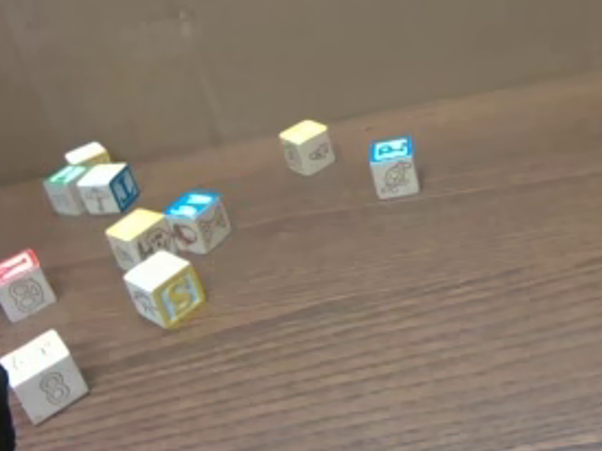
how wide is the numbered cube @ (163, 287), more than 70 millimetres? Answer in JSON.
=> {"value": false}
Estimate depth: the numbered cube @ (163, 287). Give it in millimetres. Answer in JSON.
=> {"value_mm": 408}
